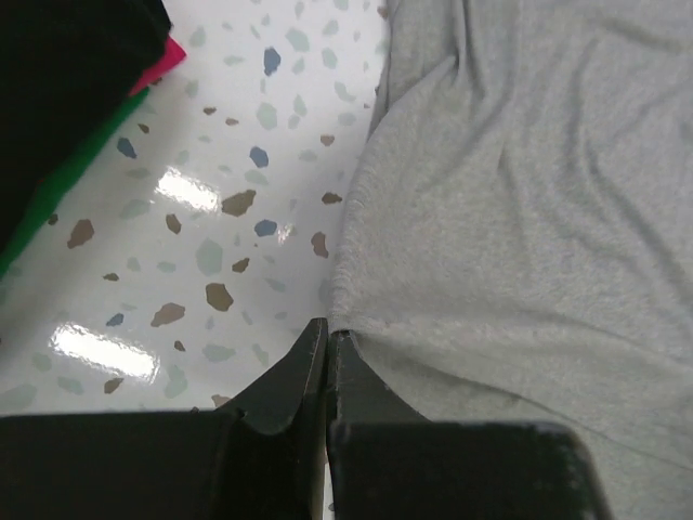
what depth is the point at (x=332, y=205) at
That's 0.315 m.
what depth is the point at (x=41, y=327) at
That's 0.256 m.
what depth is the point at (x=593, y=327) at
That's 0.370 m.
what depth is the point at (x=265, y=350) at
That's 0.294 m.
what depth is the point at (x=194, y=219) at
That's 0.286 m.
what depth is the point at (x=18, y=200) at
That's 0.186 m.
